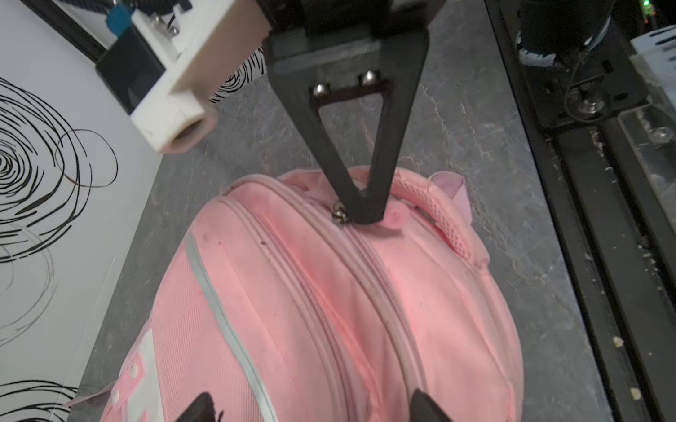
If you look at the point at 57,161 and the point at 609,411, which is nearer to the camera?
the point at 609,411

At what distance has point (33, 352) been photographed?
1.527ft

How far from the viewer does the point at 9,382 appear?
434 mm

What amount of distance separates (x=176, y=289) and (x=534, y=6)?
1.207 feet

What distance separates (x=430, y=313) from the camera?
153mm

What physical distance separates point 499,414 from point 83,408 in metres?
0.613

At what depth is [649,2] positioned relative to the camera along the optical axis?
0.312 m

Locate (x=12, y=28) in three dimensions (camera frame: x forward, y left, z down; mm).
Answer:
(551, 621, -325)

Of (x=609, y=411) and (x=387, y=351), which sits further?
(x=609, y=411)

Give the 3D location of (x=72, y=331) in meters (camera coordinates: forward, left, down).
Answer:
(0.518, 0.506, 0.213)

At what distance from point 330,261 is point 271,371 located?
2.20 inches

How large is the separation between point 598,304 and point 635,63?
0.201 meters

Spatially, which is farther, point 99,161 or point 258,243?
point 99,161

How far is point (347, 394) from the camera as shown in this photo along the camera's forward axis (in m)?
0.131

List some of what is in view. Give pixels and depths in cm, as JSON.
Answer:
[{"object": "bag", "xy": [305, 334], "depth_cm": 13.6}]

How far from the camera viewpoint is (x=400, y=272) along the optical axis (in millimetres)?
159

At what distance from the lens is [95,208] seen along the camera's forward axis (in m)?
0.605

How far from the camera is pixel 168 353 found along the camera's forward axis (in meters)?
0.191
